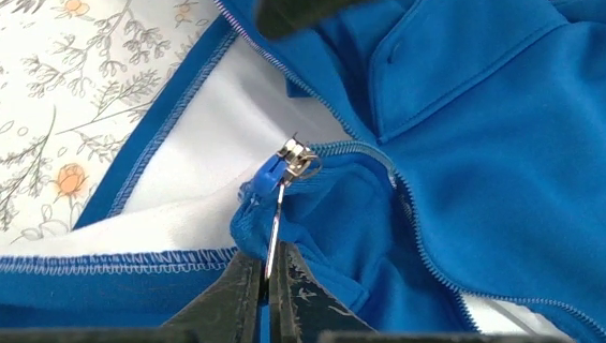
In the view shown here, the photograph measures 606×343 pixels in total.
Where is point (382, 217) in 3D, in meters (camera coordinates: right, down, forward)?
(0.046, 0.027, 0.274)

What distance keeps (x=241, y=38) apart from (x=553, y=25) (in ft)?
0.69

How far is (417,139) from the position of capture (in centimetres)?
29.8

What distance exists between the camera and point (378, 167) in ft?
0.90

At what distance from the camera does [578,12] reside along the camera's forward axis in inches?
12.91

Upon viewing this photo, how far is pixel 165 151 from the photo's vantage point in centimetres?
29.4

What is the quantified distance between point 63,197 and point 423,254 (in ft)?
0.71

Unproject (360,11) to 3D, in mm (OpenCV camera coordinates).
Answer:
(36, -100, 294)

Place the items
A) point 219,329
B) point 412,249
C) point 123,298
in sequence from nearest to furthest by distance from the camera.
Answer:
point 219,329 < point 123,298 < point 412,249

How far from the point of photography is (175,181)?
0.29 metres

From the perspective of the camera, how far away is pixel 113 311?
0.15 m

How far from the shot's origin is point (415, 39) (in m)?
0.31

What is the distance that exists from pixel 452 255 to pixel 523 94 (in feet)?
0.39

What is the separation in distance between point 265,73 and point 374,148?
0.325 feet

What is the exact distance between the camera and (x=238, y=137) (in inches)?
11.91

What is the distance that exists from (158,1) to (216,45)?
0.191 ft

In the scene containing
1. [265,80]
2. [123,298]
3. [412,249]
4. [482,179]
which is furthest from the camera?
[265,80]

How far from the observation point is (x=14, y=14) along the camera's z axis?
1.048ft

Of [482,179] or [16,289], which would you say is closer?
[16,289]

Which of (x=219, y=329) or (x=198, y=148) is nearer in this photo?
(x=219, y=329)

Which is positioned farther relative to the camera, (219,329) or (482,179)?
(482,179)

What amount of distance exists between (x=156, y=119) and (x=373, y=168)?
0.472 feet

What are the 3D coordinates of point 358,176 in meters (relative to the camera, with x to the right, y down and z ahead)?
(0.032, 0.003, 0.274)
